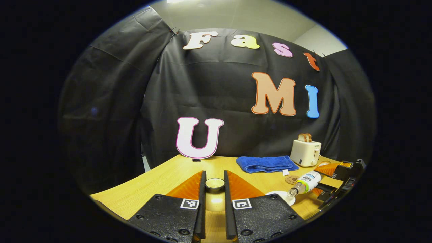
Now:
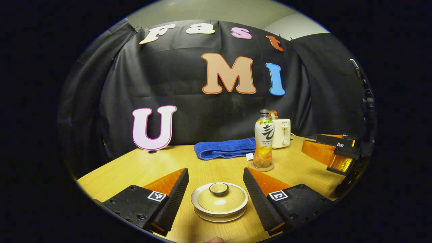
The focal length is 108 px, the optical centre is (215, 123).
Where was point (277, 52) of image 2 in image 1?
[315, 72]
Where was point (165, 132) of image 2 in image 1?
[211, 143]
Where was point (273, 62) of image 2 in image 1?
[311, 84]
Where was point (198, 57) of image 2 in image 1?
[248, 75]
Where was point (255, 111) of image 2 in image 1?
[292, 132]
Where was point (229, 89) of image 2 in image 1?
[274, 111]
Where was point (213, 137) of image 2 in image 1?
[253, 152]
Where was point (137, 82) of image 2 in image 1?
[184, 91]
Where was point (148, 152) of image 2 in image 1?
[192, 160]
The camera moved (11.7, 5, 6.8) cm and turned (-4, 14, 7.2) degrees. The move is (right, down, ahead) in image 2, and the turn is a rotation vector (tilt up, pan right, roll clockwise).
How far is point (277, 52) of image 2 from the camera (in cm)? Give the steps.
Same point in image 1: (315, 72)
Lens distortion: too large to triangulate
Estimated depth ≈ 61.1 cm
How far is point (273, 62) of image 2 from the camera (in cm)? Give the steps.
Same point in image 1: (311, 84)
Lens distortion: too large to triangulate
Estimated depth ≈ 61.1 cm
